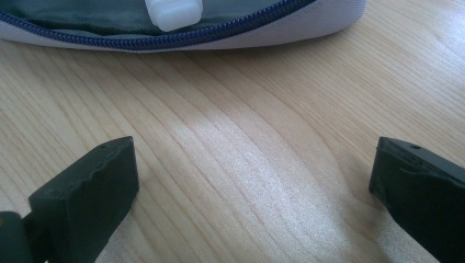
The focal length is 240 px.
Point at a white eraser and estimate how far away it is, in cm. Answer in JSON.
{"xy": [174, 13], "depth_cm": 10.5}
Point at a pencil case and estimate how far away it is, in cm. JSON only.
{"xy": [102, 24], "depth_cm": 12.3}
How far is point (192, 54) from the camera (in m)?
0.128
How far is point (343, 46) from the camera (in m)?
0.130
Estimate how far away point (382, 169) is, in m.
0.080
